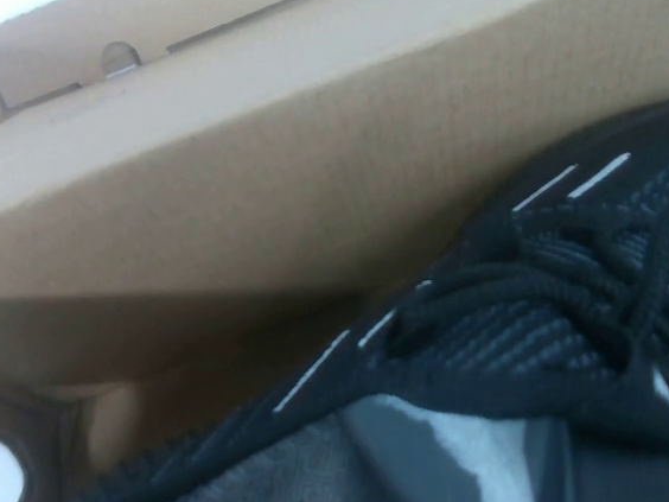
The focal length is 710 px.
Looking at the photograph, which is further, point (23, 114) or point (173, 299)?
point (23, 114)

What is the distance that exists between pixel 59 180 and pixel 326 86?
75mm

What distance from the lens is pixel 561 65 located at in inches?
7.91

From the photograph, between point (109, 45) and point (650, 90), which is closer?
point (650, 90)

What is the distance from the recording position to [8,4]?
36.1cm

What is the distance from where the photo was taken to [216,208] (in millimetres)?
211

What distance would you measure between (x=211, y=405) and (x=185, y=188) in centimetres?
10.7

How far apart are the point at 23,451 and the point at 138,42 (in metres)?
0.203

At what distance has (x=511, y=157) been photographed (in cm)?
22.7

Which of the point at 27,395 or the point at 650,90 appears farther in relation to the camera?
the point at 27,395

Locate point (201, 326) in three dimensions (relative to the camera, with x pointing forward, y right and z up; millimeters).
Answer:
(267, -50, -29)

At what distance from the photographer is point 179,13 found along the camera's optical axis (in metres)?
0.358

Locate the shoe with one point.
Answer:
(521, 329)

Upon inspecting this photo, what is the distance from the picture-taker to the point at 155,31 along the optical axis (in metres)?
0.359

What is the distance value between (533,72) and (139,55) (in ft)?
0.748

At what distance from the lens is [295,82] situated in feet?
0.626

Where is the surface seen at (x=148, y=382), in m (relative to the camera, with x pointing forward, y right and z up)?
(0.286, -0.075, -0.053)

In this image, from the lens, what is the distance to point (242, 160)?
19.8 cm
